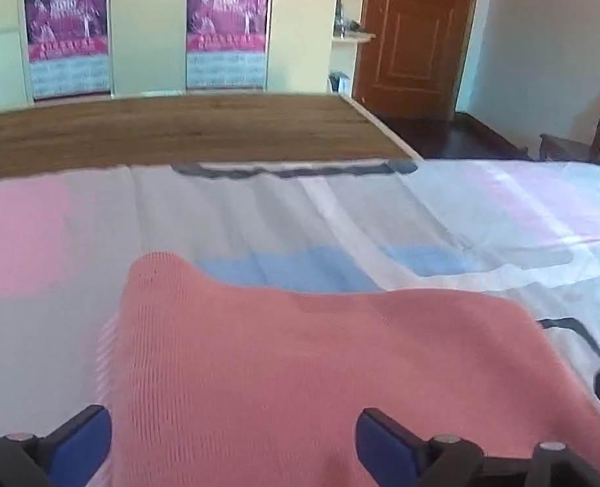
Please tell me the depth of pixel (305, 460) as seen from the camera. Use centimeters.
17 centimetres

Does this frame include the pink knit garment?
yep

